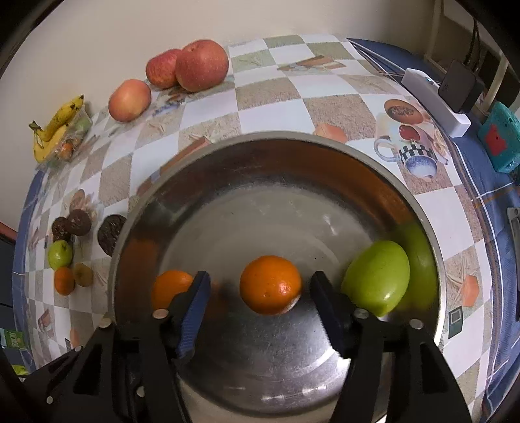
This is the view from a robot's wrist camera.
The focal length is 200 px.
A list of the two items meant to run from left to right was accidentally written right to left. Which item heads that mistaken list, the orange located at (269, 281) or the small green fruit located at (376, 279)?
The small green fruit
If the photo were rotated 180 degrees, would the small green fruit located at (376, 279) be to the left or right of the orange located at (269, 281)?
Left
